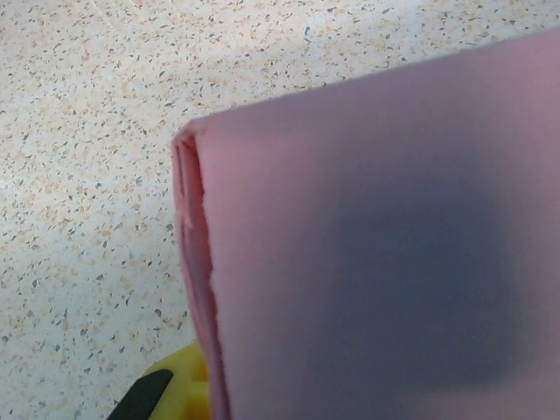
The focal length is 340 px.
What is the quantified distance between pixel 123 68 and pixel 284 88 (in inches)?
4.23

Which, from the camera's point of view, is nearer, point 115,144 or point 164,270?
point 164,270

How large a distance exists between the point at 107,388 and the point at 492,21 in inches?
9.22

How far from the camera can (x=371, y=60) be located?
0.166m

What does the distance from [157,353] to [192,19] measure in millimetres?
191

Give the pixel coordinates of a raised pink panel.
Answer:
(376,262)

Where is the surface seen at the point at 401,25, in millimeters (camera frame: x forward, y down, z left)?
(170, -93, -61)

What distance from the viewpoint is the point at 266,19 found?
0.195m

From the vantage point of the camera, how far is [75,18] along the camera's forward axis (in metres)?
0.241

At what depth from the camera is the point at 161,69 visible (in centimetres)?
19.9

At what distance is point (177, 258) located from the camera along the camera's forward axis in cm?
15.0

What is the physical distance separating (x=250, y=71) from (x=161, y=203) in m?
0.084

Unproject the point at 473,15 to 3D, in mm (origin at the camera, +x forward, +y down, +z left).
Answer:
(163, -94, -94)

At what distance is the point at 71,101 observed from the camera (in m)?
0.207

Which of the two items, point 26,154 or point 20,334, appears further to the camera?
point 26,154

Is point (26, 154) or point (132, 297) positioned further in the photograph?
point (26, 154)

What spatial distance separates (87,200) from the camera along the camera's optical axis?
0.174 m

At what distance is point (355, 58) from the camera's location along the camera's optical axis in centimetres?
16.9
